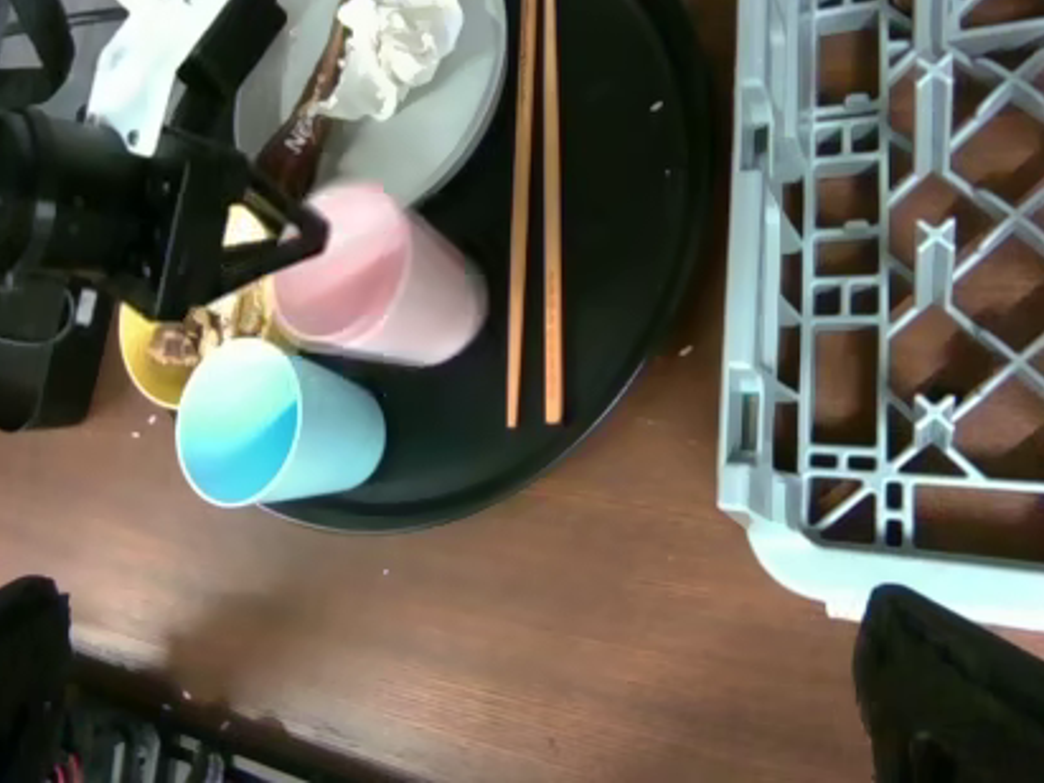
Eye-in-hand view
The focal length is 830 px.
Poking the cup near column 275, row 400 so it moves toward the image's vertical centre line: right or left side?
Left.
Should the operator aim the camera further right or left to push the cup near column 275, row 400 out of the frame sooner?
Right.
